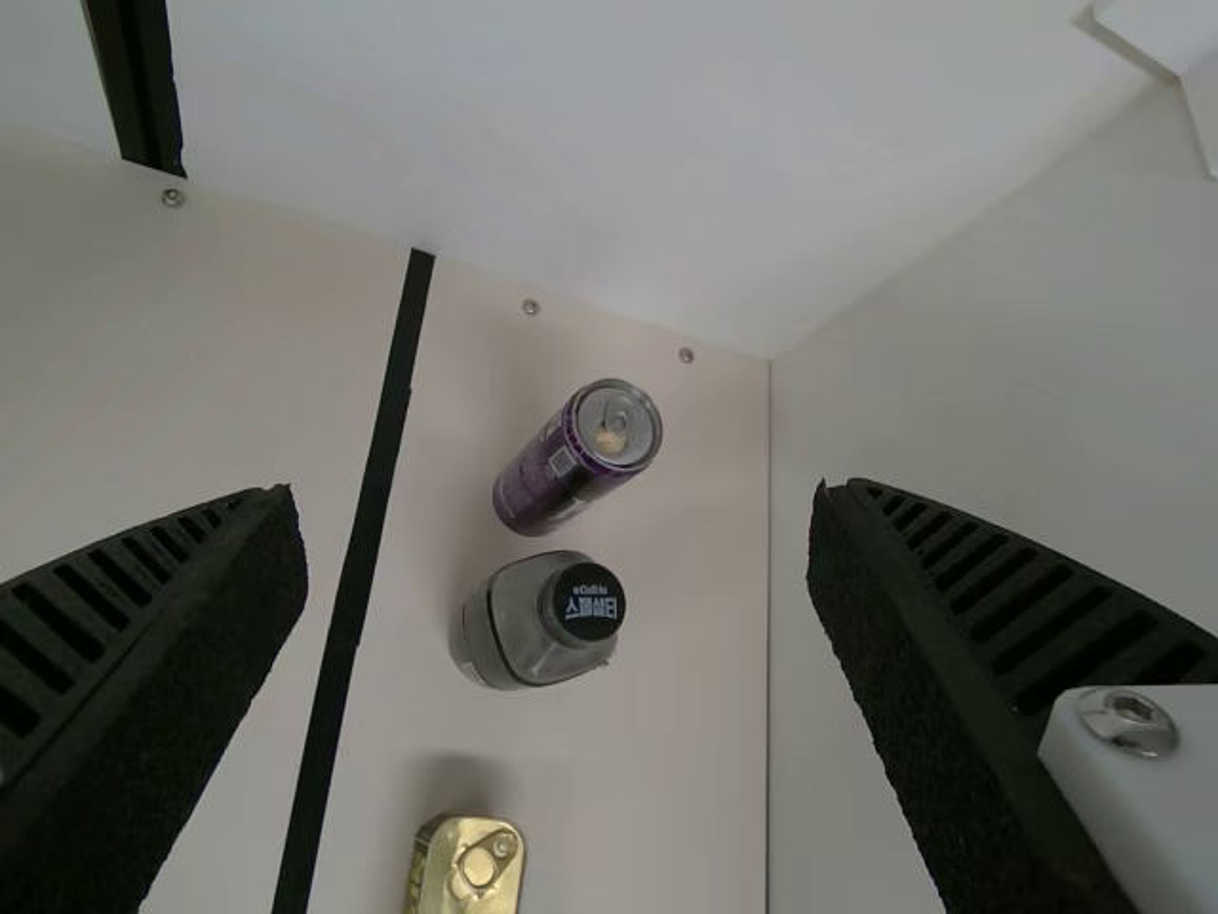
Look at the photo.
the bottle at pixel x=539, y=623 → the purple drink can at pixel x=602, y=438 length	10cm
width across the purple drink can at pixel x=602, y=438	5cm
